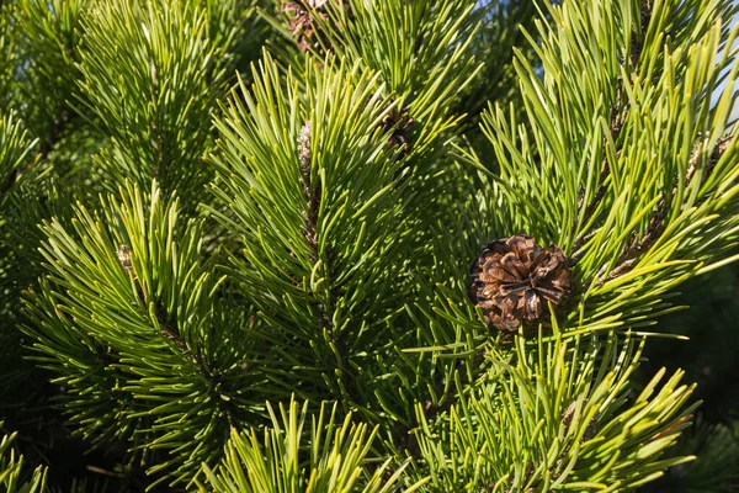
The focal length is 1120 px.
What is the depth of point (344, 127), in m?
0.44
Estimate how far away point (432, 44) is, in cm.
51.9
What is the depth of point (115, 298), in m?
0.46
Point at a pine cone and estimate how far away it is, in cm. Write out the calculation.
Pixel: (519, 282)
Opposite edges: (469, 296), (569, 266)
Size in the image = √((569 - 469)² + (296 - 266)²) = 104 px
Physical size ≈ 4.2 cm
Depth = focal length × physical size / size in the image = 1120 × 4.2 / 104 = 45.2 cm
